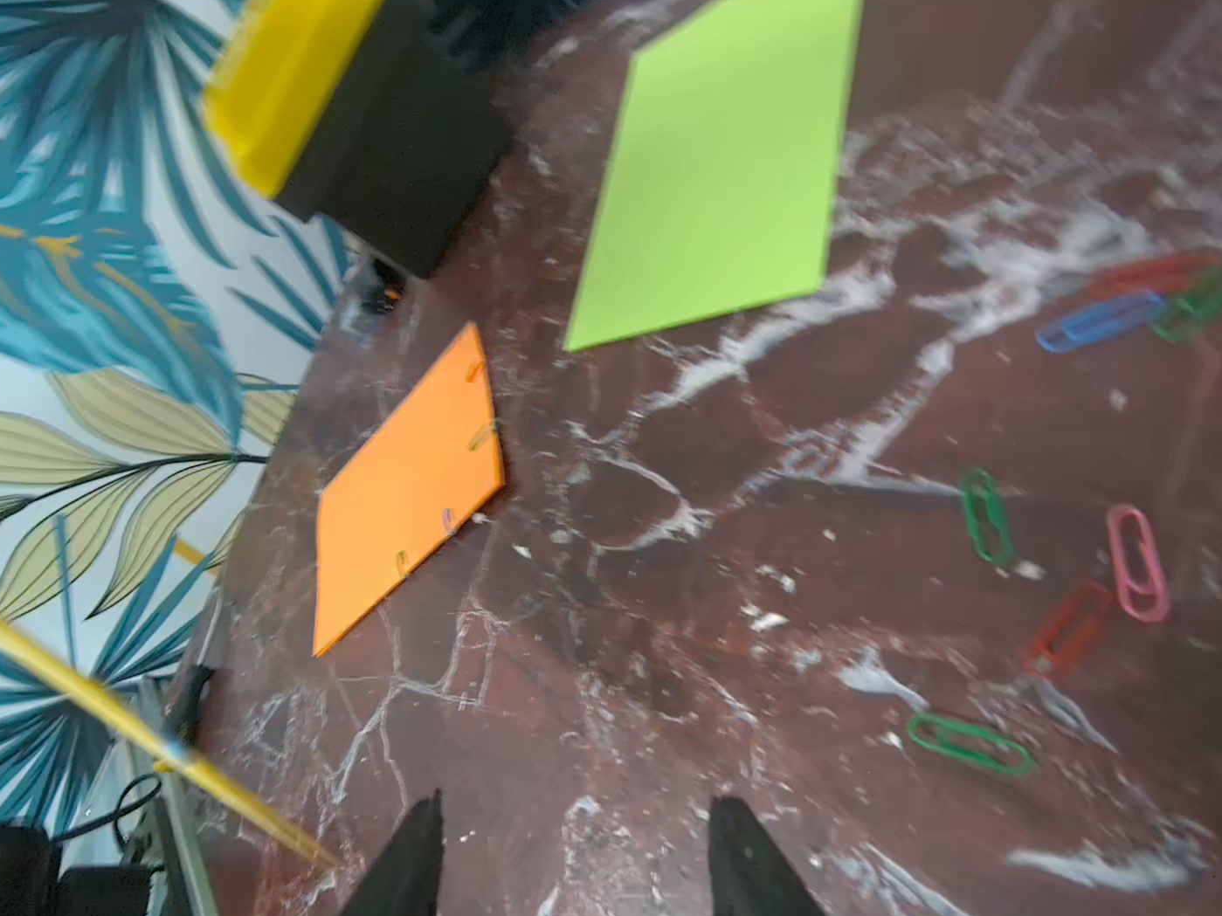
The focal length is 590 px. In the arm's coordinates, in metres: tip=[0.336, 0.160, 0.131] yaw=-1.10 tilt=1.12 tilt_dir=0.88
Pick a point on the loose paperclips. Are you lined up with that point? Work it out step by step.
Loose paperclips: at (1137, 564)
Spot straight below the gripper: (834, 838)
Offset right in the image ~ 0.091 m
Offset up in the image ~ 0.059 m
Image right, in the arm's axes = (cos(yaw), sin(yaw)) = (cos(-1.10), sin(-1.10)) = (0.454, -0.891)
Image up, in the arm's axes = (-sin(yaw), cos(yaw)) = (0.891, 0.454)
Move = offset right * image right + offset up * image up = 0.091 * (0.454, -0.891) + 0.059 * (0.891, 0.454) = (0.094, -0.054) m
Target = tip + move = (0.336, 0.160) + (0.094, -0.054) = (0.430, 0.106) m
Length of the move = sqrt(0.094**2 + (-0.054)**2) = 0.108 m
Lined up (within 0.02 m)? 0.108 >= 0.02, so no
